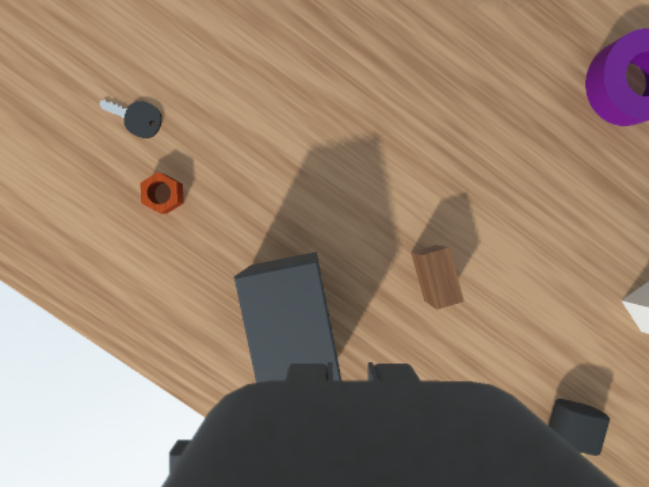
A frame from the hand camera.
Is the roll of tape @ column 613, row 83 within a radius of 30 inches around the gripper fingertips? Yes.
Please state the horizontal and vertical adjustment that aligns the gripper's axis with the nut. Left: 5.3 inches and up: 3.4 inches.
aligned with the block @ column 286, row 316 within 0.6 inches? No.
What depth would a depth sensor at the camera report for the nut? 11.1 inches.
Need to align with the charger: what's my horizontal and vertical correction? Right: 7.1 inches and down: 3.6 inches.
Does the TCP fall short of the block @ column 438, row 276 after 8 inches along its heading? No.
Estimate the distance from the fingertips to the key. 9.8 inches.
